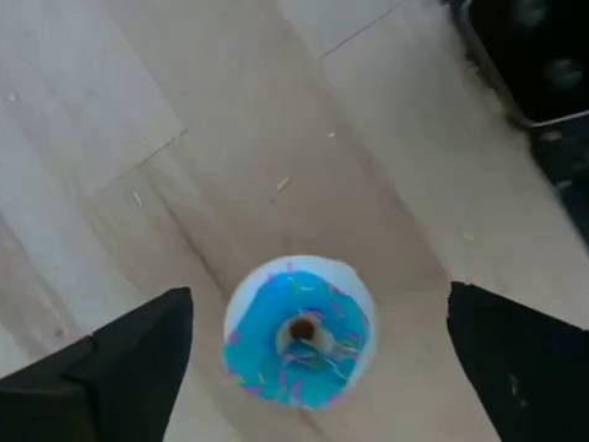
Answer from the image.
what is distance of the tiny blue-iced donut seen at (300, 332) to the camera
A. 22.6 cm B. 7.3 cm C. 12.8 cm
C
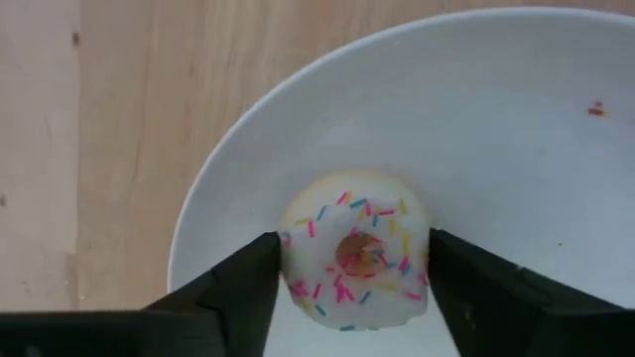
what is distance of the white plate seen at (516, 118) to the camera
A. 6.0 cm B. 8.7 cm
B
